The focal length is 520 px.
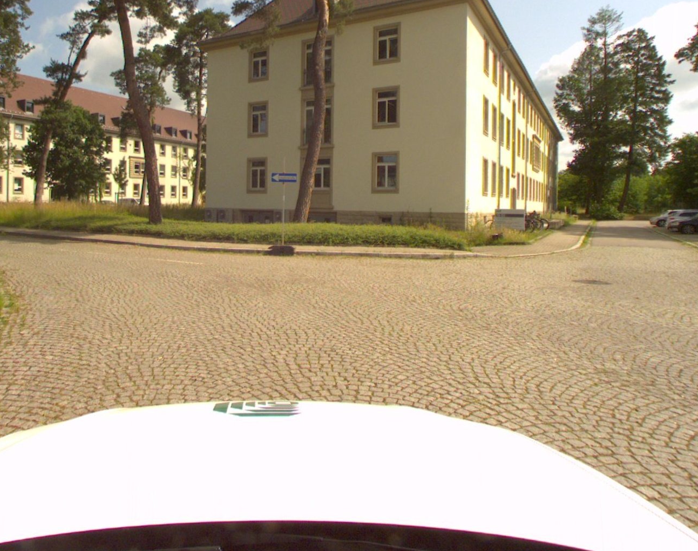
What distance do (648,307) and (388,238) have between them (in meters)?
10.2

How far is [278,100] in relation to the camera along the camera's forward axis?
3109 centimetres

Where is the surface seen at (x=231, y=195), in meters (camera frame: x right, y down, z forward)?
(-7.76, -5.15, 33.20)

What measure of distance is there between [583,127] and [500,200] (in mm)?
46906

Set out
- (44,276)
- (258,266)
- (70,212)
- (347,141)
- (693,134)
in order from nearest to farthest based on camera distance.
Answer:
(44,276), (258,266), (70,212), (347,141), (693,134)

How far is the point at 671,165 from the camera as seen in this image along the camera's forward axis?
87.7m

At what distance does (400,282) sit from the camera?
1053 cm

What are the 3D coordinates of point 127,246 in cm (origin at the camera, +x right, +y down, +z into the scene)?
(-743, -89, 1652)

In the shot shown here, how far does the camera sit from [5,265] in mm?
11054

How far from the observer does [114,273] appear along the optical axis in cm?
1023

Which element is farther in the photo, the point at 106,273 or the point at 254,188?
the point at 254,188

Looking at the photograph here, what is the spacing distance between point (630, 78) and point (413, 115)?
5796 centimetres

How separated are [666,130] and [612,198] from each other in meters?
13.2

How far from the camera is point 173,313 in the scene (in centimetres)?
684

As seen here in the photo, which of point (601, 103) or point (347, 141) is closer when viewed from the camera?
point (347, 141)

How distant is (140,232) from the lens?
19533 mm

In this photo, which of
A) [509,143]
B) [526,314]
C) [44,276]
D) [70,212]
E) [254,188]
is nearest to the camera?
[526,314]

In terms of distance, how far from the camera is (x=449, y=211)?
28.0m

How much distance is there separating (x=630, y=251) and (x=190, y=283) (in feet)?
53.4

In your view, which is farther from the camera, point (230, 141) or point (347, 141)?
point (230, 141)

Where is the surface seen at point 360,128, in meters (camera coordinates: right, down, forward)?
(0.55, -8.13, 29.30)

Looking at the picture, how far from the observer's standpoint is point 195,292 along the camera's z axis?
8.59 metres

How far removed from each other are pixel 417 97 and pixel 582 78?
64895mm
